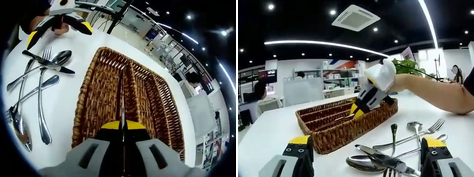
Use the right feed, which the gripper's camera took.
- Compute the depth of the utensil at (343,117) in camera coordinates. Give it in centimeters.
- About 30.1 centimeters.
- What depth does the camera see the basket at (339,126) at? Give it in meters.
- Close to 0.191 meters.
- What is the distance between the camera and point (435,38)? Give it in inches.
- 103.7 inches.
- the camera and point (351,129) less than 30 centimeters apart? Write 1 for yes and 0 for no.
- 1
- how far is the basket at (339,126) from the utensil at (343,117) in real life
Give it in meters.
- Close to 0.112 meters.
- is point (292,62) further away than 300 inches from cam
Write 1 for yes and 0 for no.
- 0
